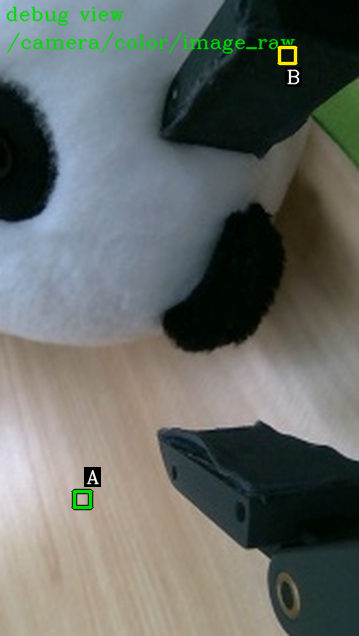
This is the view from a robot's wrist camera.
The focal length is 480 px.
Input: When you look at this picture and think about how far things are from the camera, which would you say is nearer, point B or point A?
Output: point B
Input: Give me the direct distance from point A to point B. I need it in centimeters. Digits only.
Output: 16.1
